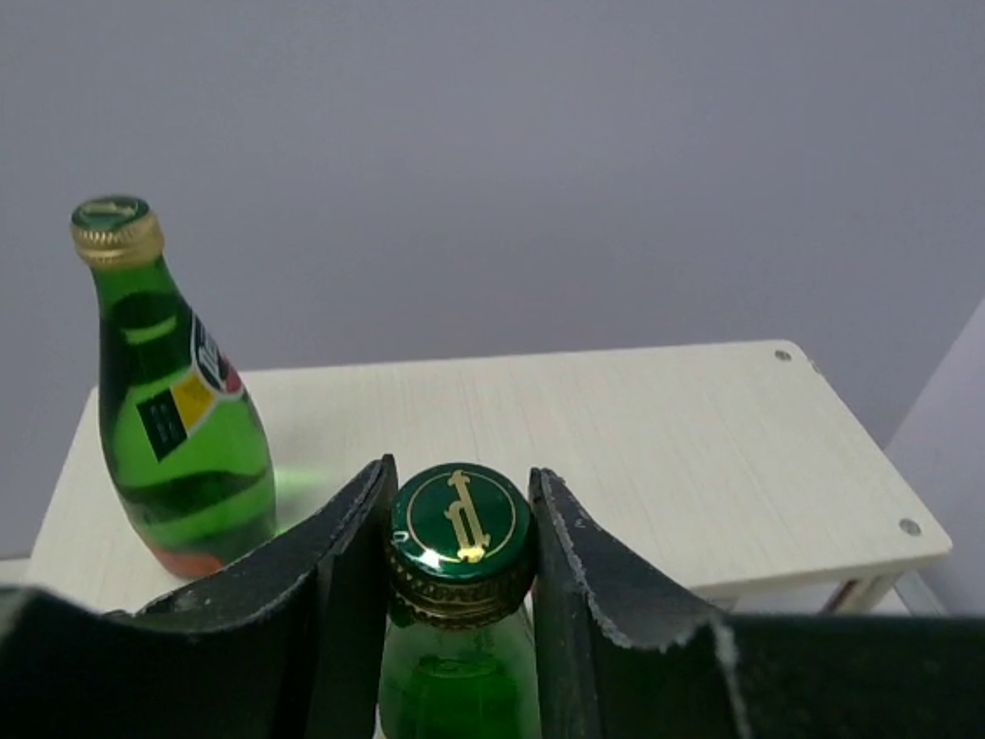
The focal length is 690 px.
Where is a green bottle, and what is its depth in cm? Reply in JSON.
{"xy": [184, 442], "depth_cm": 27.7}
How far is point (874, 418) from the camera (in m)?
0.834
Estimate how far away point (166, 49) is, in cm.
43.2
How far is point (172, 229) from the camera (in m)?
0.514
